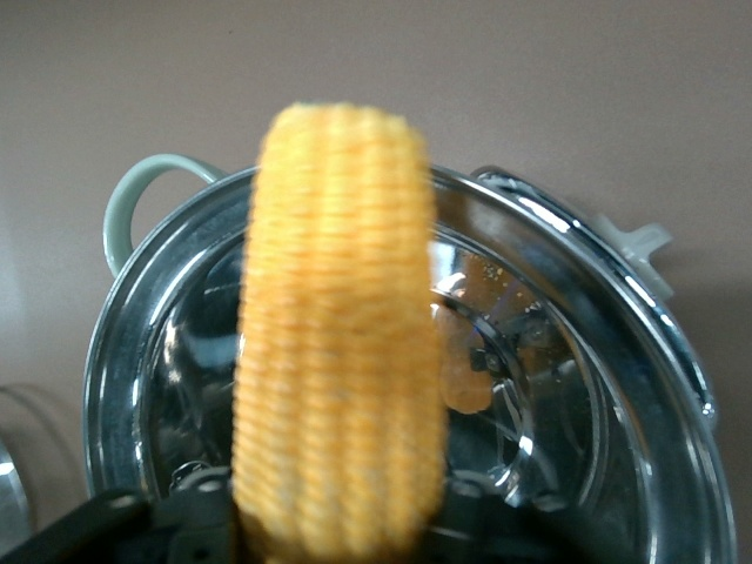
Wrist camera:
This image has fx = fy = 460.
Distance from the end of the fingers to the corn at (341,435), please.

7.3 cm from the fingertips.

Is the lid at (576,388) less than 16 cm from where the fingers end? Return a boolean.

True

